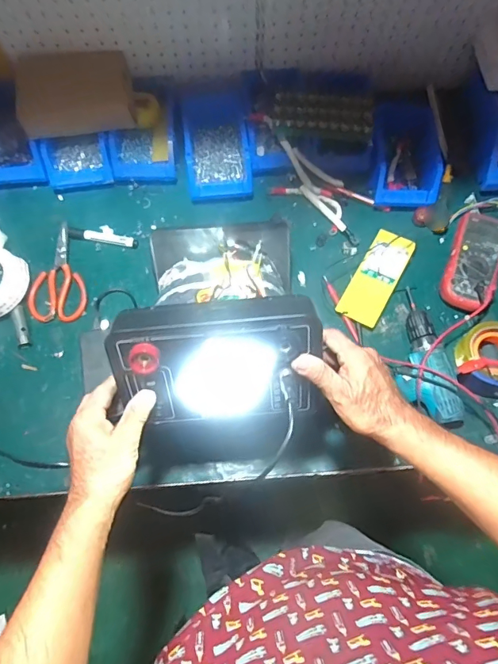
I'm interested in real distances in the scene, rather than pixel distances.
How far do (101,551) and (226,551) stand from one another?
986 mm

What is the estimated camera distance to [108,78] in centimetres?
74.4

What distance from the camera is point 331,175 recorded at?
2.821ft

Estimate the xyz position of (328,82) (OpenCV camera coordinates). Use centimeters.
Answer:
(14.7, -46.2, 81.0)

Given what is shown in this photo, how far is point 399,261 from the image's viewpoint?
0.771 metres

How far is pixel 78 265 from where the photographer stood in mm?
781

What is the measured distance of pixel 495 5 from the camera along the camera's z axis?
73.1 cm

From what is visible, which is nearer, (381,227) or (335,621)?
(335,621)

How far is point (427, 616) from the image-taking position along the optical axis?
0.972 feet

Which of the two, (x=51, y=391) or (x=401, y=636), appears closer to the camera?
(x=401, y=636)

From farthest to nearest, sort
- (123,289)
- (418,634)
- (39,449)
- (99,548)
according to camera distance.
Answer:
(123,289) → (39,449) → (99,548) → (418,634)

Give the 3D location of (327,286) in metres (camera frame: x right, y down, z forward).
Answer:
(0.140, -0.081, 0.781)

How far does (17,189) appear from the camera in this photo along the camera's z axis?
0.831 m

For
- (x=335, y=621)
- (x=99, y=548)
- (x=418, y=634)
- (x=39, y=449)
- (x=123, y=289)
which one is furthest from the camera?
(x=123, y=289)

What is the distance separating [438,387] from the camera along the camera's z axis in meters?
0.680

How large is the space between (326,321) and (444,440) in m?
0.363

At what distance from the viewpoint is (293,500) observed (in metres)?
1.286

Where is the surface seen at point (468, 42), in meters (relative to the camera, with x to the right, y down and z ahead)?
(0.398, -0.526, 0.795)

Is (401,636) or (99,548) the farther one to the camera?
(99,548)

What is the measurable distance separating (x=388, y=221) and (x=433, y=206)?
0.081m

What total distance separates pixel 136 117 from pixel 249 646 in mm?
808

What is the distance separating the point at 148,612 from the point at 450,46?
5.059 feet

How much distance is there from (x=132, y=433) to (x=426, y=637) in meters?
0.317
